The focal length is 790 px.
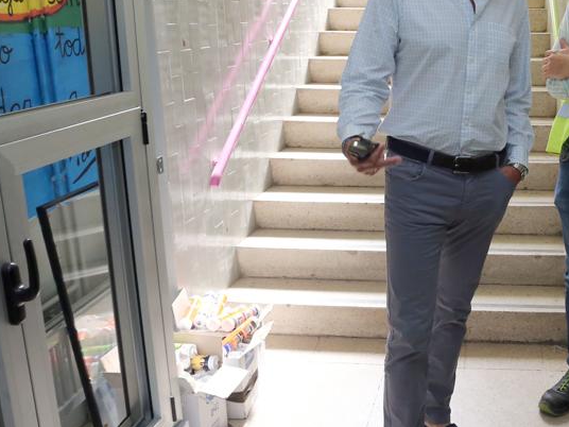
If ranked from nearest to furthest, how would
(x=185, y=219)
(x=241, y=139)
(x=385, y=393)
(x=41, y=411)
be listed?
(x=41, y=411) → (x=385, y=393) → (x=185, y=219) → (x=241, y=139)

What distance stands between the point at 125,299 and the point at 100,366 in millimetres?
254

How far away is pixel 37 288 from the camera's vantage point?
169 cm

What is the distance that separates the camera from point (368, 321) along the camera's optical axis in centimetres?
338

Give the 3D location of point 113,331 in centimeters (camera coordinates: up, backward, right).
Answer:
(-36, -245, -51)

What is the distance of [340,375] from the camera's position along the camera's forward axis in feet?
10.1

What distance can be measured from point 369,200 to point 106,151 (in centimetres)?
197

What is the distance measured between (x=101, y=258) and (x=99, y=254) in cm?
2

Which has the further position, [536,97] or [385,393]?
[536,97]

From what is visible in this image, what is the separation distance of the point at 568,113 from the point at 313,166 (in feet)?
6.33

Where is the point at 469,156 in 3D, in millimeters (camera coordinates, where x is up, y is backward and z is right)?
(147, -1991, 479)

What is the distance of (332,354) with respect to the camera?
3.28m

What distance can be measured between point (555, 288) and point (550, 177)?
686mm

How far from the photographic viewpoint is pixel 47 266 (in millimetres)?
2179

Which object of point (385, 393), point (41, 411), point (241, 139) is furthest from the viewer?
point (241, 139)

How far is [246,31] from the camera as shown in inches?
152

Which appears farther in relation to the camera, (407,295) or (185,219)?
(185,219)

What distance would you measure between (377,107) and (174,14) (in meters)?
1.23

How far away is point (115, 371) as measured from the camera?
2.41 meters

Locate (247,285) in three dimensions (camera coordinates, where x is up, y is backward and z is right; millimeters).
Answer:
(-334, -3700, -163)

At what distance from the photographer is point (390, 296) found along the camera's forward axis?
82.8 inches

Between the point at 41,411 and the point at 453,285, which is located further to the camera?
the point at 453,285

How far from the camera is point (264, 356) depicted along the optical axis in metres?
3.24
